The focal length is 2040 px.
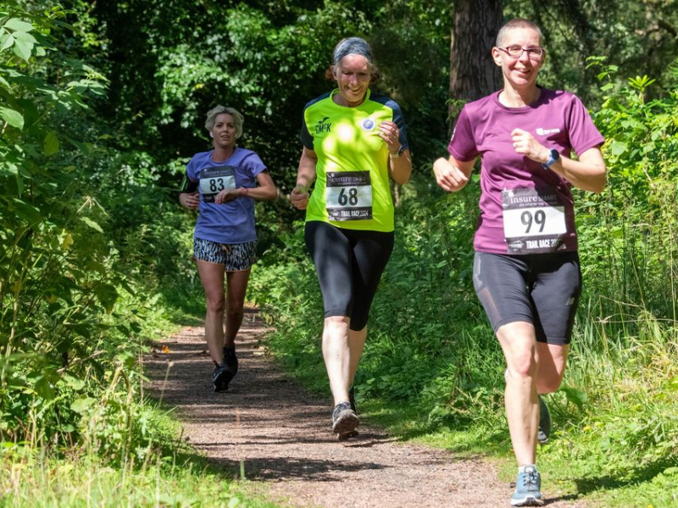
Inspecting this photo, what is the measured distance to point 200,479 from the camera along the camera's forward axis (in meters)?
8.57

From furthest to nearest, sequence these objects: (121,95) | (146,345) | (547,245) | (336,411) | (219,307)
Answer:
(121,95) → (146,345) → (219,307) → (336,411) → (547,245)

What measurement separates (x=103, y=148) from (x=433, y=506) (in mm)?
2594

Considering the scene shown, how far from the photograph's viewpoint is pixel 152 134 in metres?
50.3

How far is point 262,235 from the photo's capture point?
55.6 meters

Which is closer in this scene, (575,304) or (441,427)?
(575,304)

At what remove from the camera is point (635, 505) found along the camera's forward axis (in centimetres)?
855

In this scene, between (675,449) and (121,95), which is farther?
(121,95)

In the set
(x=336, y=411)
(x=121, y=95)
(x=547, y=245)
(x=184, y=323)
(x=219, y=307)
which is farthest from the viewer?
(x=121, y=95)

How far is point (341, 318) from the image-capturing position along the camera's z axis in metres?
11.8

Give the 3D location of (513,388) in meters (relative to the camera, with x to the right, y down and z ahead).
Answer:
(0.76, 0.58, 8.88)

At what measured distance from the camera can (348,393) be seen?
469 inches

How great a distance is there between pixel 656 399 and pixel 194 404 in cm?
565

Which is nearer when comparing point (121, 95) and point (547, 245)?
point (547, 245)

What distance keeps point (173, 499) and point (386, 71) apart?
33.4 metres

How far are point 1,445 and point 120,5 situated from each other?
147ft

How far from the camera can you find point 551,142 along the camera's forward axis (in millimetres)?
9122

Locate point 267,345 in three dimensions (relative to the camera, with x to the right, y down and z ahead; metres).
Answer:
(-0.81, 1.03, 23.01)

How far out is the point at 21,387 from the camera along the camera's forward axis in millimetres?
8135

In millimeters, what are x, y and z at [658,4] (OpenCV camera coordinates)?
(6498, -5083, 41561)

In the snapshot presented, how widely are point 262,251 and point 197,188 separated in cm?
2258

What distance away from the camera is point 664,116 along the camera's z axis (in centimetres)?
1657

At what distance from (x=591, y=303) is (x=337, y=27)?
3874 centimetres
